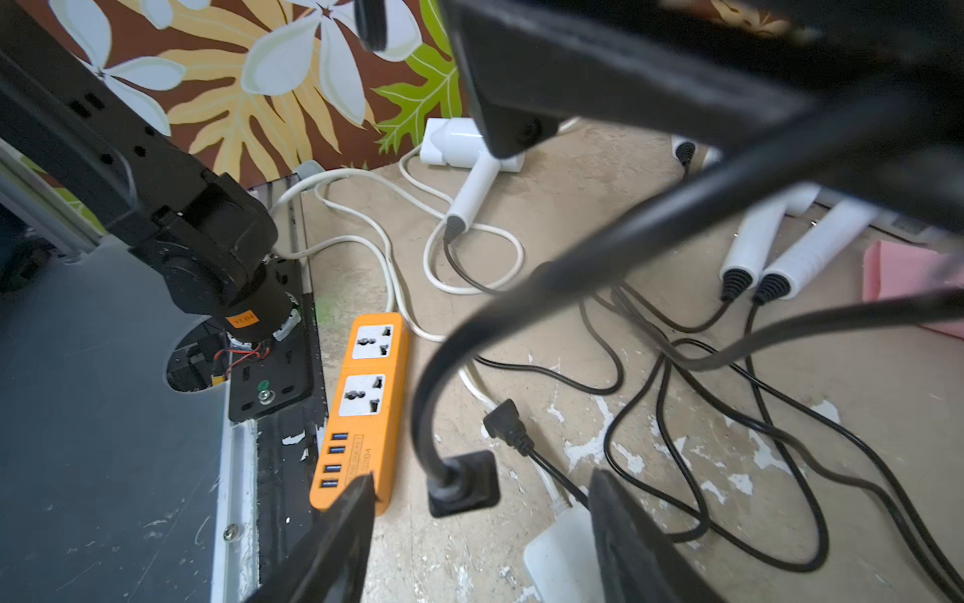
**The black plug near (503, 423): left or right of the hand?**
right

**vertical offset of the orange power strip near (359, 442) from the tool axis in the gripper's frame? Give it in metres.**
down 0.118

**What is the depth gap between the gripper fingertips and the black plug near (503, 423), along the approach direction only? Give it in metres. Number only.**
0.127

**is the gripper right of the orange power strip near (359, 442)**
Yes

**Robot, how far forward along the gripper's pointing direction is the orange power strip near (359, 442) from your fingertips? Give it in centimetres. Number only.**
12.2

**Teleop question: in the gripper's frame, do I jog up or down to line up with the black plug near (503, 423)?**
down

